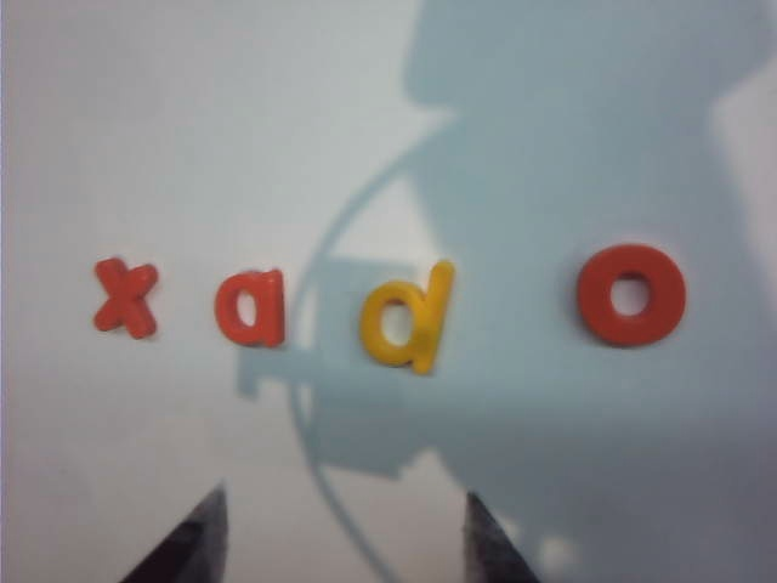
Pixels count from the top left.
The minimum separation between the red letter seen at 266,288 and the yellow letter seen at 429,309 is 0.025 meters.
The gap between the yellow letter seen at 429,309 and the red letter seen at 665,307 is 0.031 meters.
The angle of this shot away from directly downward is 20 deg.
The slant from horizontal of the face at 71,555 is 0 deg.
